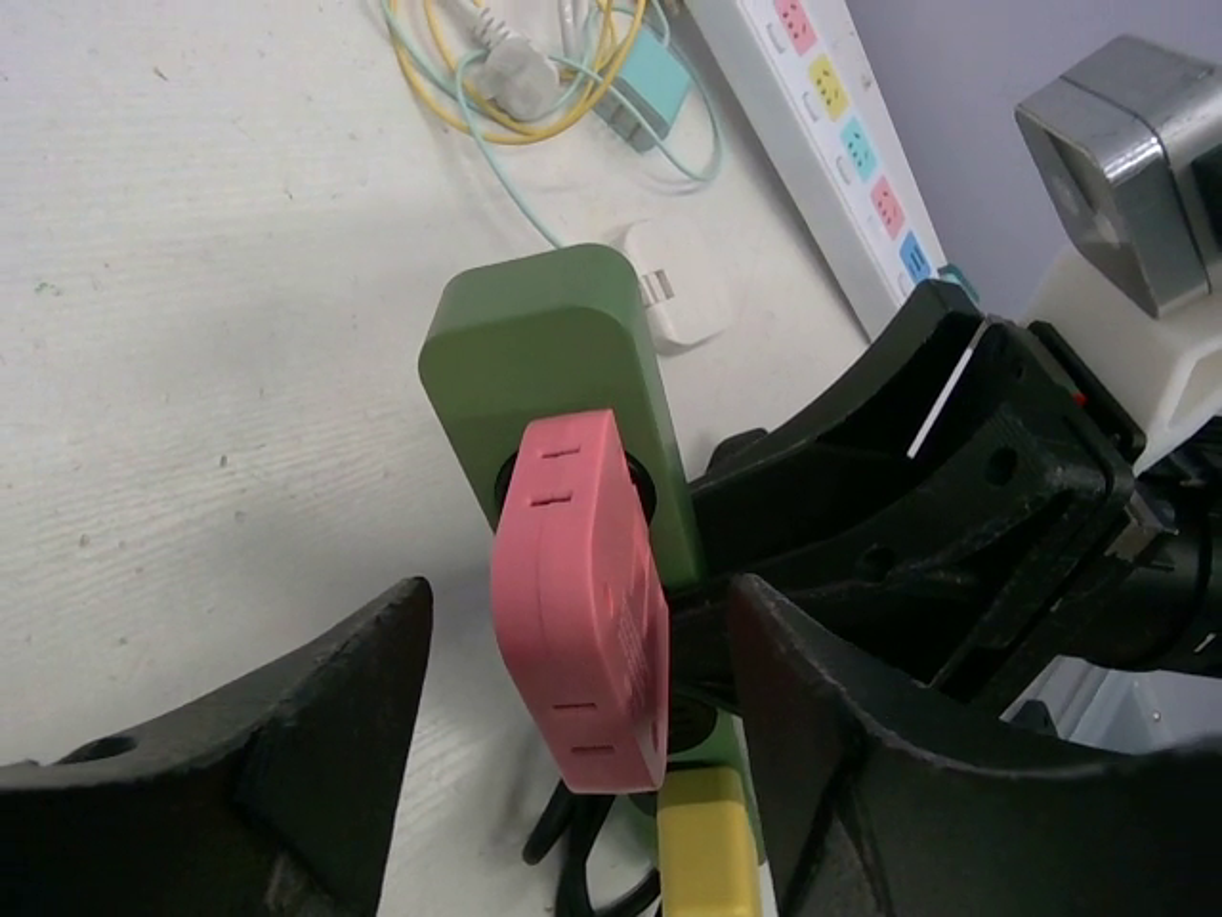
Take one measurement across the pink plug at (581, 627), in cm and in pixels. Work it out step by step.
Actual span ≈ 7.0 cm
Edge pixels: (559, 417), (599, 791)
Span in the image = √((599 - 559)² + (791 - 417)²) = 376 px
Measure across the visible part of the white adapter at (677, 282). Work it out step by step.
Actual span ≈ 6.5 cm
Edge pixels: (655, 220), (699, 342)
Span in the image = √((699 - 655)² + (342 - 220)²) = 130 px
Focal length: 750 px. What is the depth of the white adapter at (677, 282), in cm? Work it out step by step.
Distance from the camera = focal length · actual span / span in the image = 750 · 6.5 / 130 = 37.5 cm
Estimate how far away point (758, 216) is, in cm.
44.8
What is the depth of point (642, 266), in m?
0.36
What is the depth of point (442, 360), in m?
0.15
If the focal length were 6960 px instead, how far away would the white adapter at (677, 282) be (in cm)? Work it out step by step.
Distance from the camera = focal length · actual span / span in the image = 6960 · 6.5 / 130 = 348.0 cm
